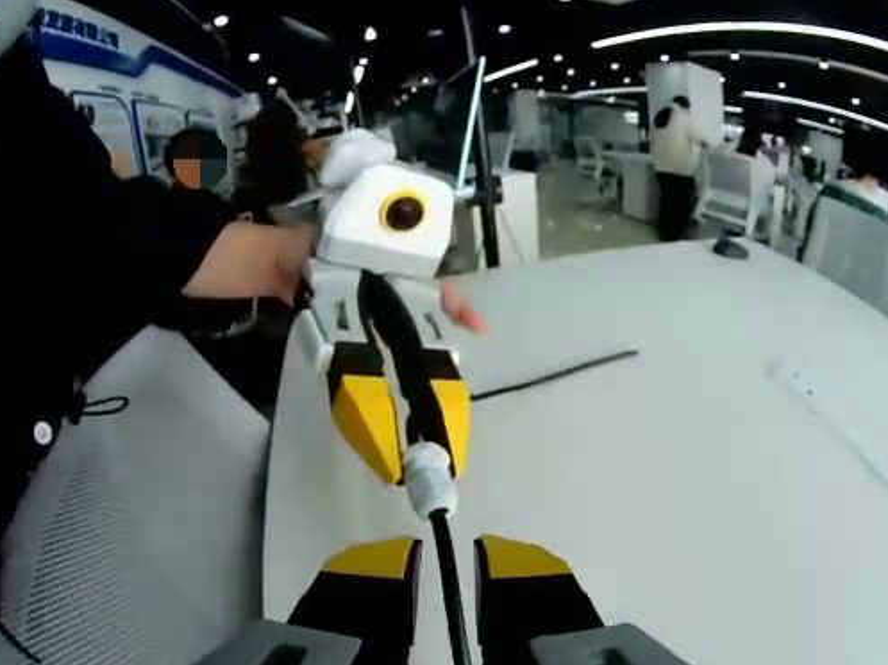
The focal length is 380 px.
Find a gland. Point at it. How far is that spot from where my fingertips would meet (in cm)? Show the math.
Where the fingertips would meet: at (442, 529), depth ≈ 12.5 cm
Gland: at (426, 479), depth ≈ 13.8 cm
Ahead = object depth - fingertip depth = 13.8 - 12.5 = 1.3 cm
Right of the fingertips ≈ -0.6 cm
Down from the fingertips ≈ -1.5 cm
Straight-line distance = √(ahead² + right² + down²) = √(1.3² + (-0.6)² + (-1.5)²) = 2.1 cm
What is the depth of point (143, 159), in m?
1.769
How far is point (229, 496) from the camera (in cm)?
29.2
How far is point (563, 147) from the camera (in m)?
4.473
